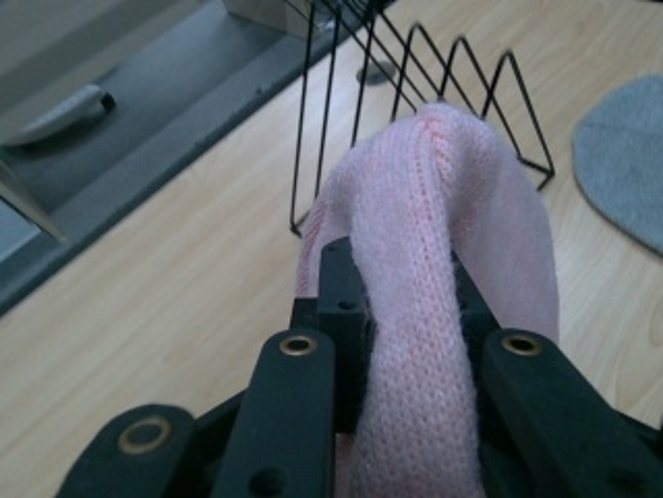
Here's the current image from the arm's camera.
Question: How far is the point at (394, 453) away from the pink beanie at (438, 260)? A rough figure will do. Tell me briefly.
Answer: Close to 3 centimetres.

Question: How much is the distance from the point at (378, 372) to the point at (220, 50)? A rough figure will do. Tell me briefly.
Answer: That's roughly 197 centimetres.

Question: Can you see whether the pink beanie at (438, 260) or the point at (384, 102) is farther from the camera? Tell me briefly.
Answer: Looks like the point at (384, 102).

Question: Which is at a greater distance from the camera, the point at (220, 36) or the point at (247, 181)? Tell me briefly.
Answer: That's the point at (220, 36).

Question: Depth check: is the point at (220, 50) in front of the point at (394, 453) from the camera's point of view?
Answer: No.

